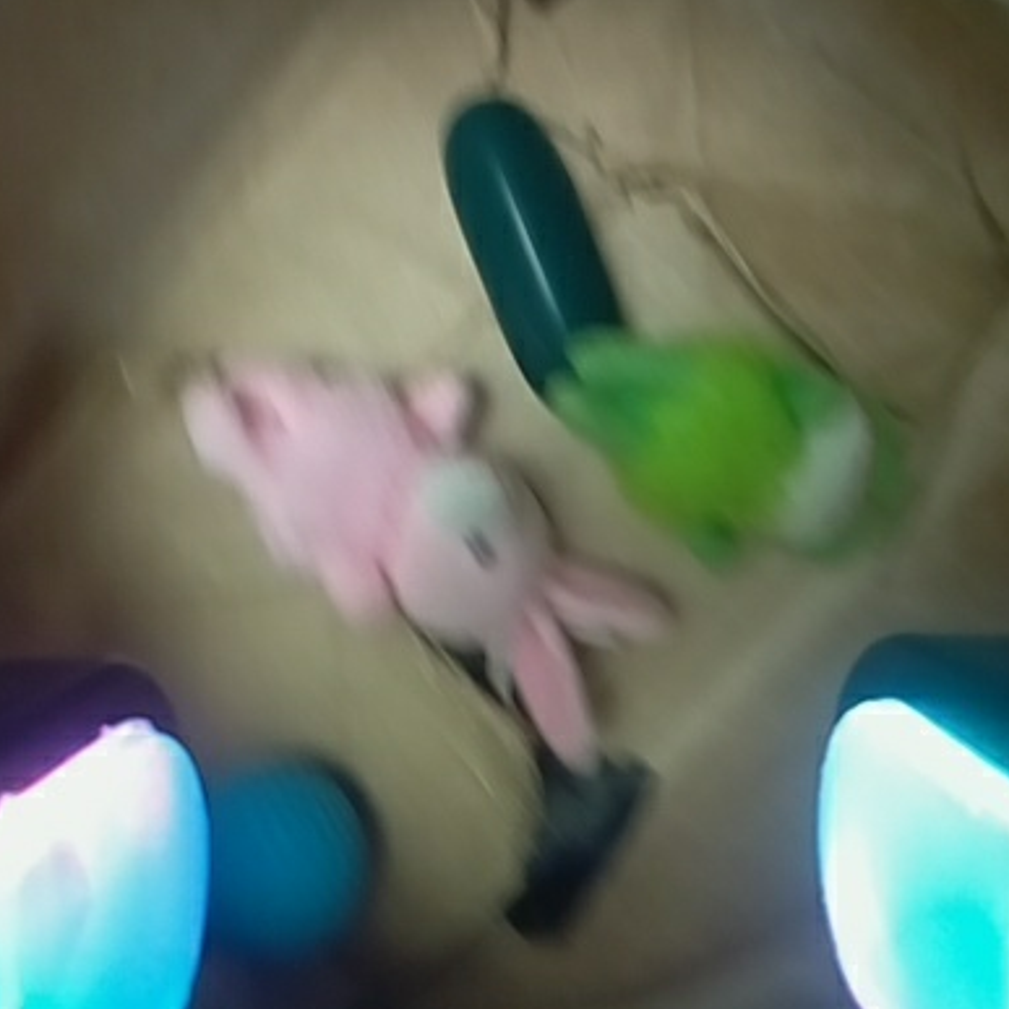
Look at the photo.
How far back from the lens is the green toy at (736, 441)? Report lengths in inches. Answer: 6.6 inches.
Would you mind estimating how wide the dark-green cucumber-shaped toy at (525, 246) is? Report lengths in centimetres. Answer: 2.6 centimetres
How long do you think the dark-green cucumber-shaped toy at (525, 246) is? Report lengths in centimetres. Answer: Roughly 5.7 centimetres at its longest.
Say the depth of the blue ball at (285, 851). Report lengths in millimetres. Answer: Roughly 177 millimetres from the viewpoint.
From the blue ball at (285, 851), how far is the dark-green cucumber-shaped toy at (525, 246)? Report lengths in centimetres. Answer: Looks like 13.6 centimetres.
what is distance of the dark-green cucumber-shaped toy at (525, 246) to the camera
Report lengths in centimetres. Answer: It's 17.9 centimetres away.
